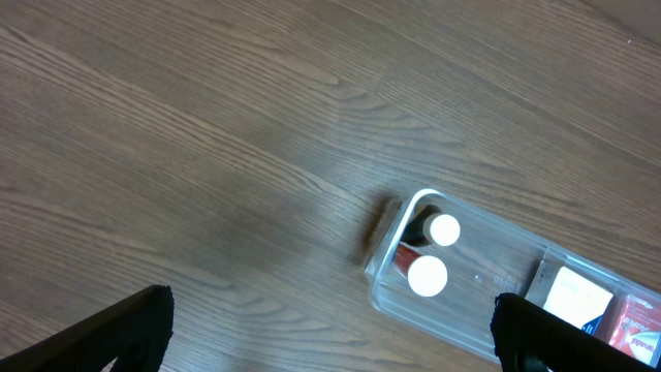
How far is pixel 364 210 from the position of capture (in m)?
0.420

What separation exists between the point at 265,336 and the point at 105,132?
0.306 metres

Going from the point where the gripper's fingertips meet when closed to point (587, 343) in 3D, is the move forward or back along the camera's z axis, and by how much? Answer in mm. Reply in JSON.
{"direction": "back", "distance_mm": 31}

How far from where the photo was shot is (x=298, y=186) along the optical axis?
41.2 centimetres

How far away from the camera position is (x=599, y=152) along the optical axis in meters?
0.460

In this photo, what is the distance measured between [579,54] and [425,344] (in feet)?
1.465

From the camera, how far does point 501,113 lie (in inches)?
17.48

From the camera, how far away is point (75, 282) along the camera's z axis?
38.2 cm

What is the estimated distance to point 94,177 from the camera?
0.385 m

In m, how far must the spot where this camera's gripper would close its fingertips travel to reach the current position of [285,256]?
0.322

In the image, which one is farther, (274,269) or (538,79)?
(538,79)

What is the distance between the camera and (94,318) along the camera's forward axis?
7.1 cm

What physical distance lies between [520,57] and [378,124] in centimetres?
21.9

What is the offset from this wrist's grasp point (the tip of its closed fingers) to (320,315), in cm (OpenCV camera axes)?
(-1.3, 12.5, 31.7)

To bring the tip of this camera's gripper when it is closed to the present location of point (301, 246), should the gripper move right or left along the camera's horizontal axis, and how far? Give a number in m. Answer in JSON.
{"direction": "left", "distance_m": 0.037}

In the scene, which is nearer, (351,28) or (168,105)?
(168,105)

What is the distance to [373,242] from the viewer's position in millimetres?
422

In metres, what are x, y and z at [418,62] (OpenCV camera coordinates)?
(0.112, -0.161, 0.432)

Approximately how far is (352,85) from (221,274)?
0.923 ft

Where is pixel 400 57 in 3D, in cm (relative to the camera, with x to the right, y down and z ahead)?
(8.7, -16.6, 42.9)

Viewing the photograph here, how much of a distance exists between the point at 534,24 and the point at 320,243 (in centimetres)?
41.2

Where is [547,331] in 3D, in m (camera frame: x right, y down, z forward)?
(0.047, 0.031, 0.072)

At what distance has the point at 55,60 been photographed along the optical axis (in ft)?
1.256

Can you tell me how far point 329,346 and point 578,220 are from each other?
1.229 feet

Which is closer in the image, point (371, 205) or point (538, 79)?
point (371, 205)
